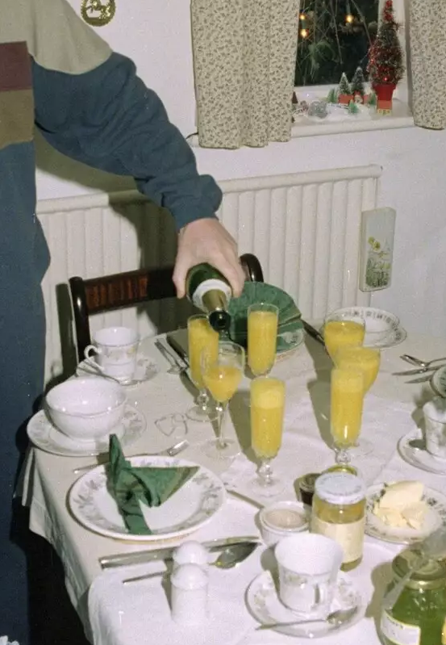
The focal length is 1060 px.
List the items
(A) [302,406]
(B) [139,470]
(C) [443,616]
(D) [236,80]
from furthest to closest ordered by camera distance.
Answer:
1. (D) [236,80]
2. (A) [302,406]
3. (B) [139,470]
4. (C) [443,616]

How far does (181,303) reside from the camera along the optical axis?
10.3 feet

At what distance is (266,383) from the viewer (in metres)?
1.68

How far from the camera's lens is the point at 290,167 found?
3197mm

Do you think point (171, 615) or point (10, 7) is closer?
point (171, 615)

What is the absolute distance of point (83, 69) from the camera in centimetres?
213

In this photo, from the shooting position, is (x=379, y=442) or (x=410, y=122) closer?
(x=379, y=442)

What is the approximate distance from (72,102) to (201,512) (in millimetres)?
976

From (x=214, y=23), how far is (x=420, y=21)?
652mm

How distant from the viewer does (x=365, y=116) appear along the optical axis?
327 centimetres

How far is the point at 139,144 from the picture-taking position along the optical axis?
7.33 feet

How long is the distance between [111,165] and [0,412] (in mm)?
594

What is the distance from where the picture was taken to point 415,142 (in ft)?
10.9

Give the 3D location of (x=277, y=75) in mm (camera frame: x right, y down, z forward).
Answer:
(151, -693, 2961)

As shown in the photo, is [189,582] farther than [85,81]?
No

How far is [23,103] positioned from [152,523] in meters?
0.88

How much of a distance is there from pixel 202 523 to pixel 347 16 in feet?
7.03

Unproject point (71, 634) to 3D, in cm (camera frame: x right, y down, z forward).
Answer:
(-36, 74, 251)

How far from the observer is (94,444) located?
1.81 metres

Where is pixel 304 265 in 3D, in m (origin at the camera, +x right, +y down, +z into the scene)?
(0.25, -0.17, 3.22)

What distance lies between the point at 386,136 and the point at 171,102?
0.72m

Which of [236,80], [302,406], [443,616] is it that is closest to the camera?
[443,616]

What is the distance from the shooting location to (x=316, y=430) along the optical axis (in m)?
1.90
